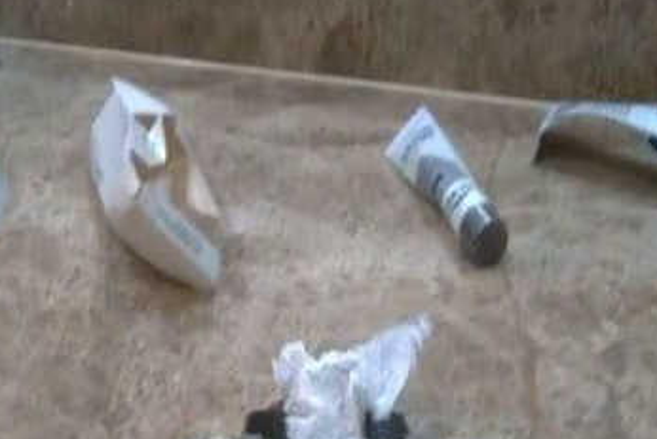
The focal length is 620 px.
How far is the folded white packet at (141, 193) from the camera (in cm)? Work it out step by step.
Physical span ≈ 5.1 cm
Edge pixels: (103, 213), (198, 165)
Span in pixels = √((198 - 103)² + (213 - 165)²) = 106 px
Depth = focal length · physical span / span in pixels = 620 · 5.1 / 106 = 29.8 cm
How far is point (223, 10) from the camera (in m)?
0.509
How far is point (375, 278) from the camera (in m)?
0.307
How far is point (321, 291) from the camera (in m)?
0.299
